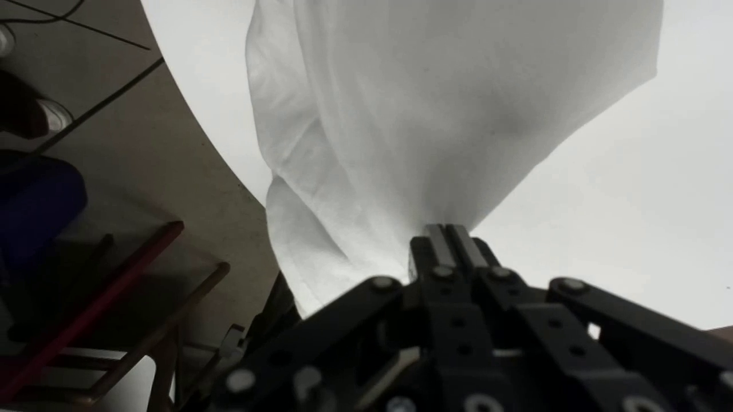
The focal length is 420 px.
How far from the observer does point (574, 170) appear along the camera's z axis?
1.264 feet

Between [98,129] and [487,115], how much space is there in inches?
62.25

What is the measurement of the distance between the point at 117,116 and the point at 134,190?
29.3 centimetres

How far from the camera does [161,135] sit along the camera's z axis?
1.41 meters

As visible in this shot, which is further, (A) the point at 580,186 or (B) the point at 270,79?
(A) the point at 580,186

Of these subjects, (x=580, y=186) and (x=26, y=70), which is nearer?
(x=580, y=186)

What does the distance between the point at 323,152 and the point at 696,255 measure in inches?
16.02

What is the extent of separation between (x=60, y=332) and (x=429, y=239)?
1.35 meters

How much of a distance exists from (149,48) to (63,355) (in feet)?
2.98

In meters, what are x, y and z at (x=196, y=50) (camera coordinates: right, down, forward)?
(-0.173, -0.159, 0.425)

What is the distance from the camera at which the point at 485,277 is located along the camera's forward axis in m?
0.13

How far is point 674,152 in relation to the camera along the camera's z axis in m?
0.36

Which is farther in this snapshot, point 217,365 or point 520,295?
point 217,365

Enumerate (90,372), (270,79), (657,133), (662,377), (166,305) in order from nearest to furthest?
(662,377), (270,79), (657,133), (90,372), (166,305)

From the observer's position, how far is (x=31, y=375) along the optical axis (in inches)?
41.24

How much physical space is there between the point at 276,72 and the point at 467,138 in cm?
13.6

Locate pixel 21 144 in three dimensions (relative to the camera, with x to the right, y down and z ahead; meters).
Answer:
(-1.221, -0.222, 1.486)

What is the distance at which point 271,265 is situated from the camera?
65.71 inches

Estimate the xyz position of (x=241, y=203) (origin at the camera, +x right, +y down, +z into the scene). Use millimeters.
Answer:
(-456, -11, 1529)

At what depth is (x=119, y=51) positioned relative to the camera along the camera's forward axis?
124.5 centimetres

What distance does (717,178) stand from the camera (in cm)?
37.2

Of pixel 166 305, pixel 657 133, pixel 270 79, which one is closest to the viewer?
pixel 270 79

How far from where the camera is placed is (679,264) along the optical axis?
1.407 ft
